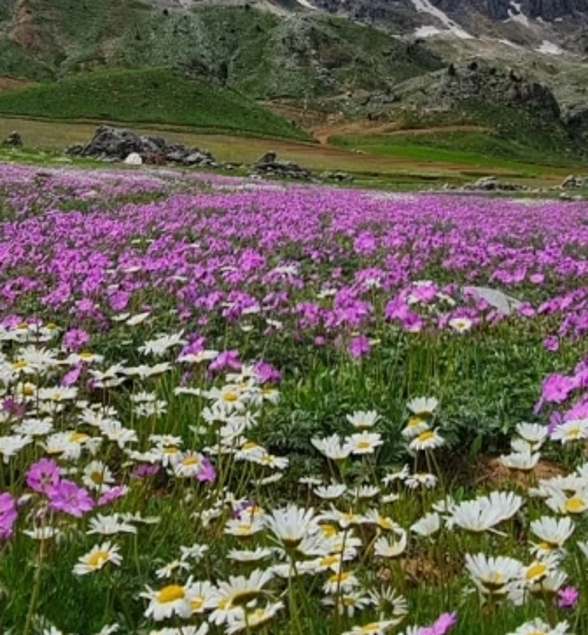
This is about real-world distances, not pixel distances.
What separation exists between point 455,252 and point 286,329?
4.91 meters

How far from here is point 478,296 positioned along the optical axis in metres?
9.37

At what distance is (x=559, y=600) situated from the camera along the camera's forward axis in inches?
118

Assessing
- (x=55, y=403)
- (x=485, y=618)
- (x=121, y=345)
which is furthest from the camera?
(x=121, y=345)

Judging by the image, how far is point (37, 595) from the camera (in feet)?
9.71

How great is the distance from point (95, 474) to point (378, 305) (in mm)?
5534

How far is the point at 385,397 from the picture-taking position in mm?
6231

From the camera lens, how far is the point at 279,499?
4714 mm

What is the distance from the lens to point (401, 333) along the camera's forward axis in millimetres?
7828

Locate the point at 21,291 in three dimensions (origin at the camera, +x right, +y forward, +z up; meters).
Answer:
(-2.70, 8.31, 0.27)

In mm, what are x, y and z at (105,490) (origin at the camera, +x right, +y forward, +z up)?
(-820, 3675, -757)

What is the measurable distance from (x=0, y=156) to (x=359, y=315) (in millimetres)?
41700

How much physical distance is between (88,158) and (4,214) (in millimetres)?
39637

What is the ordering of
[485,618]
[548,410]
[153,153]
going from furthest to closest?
[153,153] → [548,410] → [485,618]

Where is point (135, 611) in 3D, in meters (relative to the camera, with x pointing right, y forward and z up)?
(-0.64, 3.42, -1.19)

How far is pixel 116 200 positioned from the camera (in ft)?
68.7

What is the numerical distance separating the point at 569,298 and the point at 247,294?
10.5 feet

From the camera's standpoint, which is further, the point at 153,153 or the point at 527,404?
the point at 153,153

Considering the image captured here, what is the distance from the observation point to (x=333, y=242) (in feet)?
46.5

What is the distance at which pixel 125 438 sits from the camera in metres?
3.86

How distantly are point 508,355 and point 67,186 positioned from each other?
732 inches

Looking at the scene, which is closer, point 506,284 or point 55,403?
point 55,403

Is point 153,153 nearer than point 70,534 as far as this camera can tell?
No
